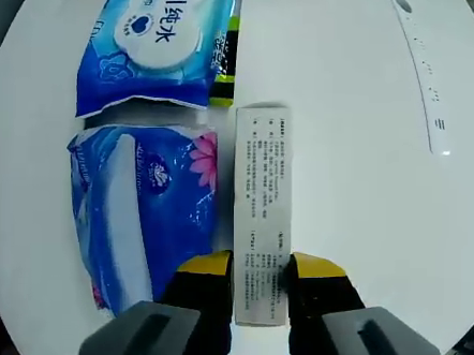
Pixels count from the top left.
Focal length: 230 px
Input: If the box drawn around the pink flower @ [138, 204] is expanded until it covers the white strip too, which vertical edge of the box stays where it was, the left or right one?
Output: left
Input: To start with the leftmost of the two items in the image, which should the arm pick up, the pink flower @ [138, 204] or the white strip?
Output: the pink flower
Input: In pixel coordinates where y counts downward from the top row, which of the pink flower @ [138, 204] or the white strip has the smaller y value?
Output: the white strip
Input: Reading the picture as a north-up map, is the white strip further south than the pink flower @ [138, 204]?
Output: no
